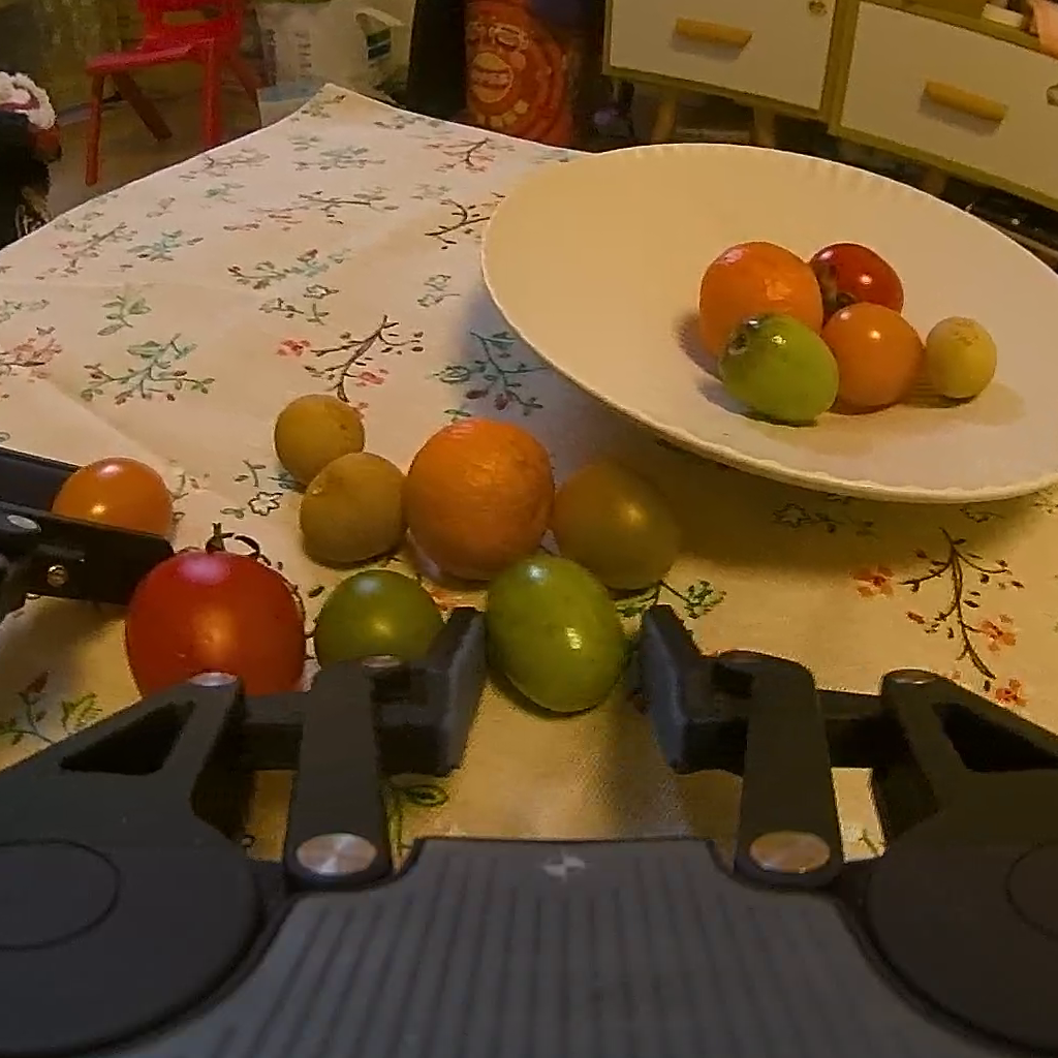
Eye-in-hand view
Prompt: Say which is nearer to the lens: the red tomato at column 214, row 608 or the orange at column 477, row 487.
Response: the red tomato

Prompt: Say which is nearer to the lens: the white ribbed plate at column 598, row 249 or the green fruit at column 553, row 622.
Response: the green fruit

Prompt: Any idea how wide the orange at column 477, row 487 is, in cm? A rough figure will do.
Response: 3 centimeters

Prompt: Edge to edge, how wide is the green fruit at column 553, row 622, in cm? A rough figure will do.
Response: 3 centimeters

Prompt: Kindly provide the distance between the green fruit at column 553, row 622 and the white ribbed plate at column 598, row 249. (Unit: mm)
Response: 150 millimeters

